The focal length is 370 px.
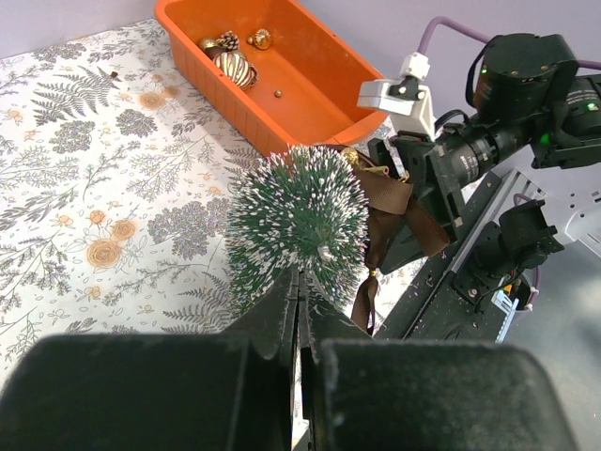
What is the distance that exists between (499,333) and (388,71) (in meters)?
0.64

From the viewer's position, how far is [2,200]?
1.511 feet

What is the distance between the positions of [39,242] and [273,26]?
0.59 m

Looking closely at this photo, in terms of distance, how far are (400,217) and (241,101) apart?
37.7cm

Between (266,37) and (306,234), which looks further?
(266,37)

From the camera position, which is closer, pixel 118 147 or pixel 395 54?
pixel 118 147

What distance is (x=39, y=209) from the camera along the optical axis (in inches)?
18.46

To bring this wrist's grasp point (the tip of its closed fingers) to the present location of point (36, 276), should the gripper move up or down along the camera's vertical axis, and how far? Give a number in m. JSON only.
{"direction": "down", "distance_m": 0.037}

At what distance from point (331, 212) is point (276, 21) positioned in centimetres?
72.0

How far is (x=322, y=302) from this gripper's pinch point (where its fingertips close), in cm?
4.4

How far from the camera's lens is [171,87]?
0.64 m

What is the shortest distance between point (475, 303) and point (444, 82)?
1.657ft

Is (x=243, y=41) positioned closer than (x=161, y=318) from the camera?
No

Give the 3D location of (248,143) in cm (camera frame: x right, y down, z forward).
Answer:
(-9.2, -14.8, 63.3)

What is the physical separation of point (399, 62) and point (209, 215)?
24.26 inches

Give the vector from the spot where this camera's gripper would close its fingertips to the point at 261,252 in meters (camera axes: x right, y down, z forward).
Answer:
(-0.016, -0.009, 0.018)

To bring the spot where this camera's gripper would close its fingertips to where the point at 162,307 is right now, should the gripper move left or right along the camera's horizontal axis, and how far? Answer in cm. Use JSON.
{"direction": "left", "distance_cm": 17.2}

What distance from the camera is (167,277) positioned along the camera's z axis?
0.48 metres

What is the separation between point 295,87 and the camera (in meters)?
0.74

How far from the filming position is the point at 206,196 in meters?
0.56

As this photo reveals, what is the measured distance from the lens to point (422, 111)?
319 mm

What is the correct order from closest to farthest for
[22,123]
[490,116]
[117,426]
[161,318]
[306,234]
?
[117,426] → [306,234] → [490,116] → [161,318] → [22,123]

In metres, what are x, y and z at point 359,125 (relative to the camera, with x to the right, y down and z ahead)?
(0.091, -0.165, 0.582)

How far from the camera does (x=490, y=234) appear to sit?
67.4 cm

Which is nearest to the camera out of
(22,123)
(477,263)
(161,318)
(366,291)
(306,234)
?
(306,234)

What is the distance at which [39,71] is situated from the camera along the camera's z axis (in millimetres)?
574

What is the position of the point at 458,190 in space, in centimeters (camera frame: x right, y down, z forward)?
(14.5, -3.6, 33.8)
